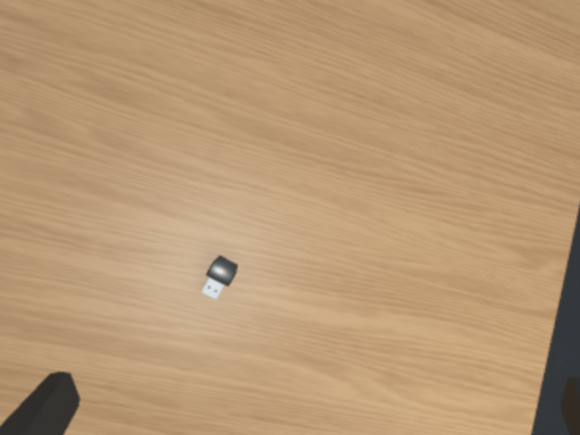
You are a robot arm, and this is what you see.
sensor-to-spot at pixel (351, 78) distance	435 millimeters
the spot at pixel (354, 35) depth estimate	439 millimeters
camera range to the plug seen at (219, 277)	398 millimeters
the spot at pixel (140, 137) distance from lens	408 millimeters
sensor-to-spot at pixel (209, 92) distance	418 millimeters
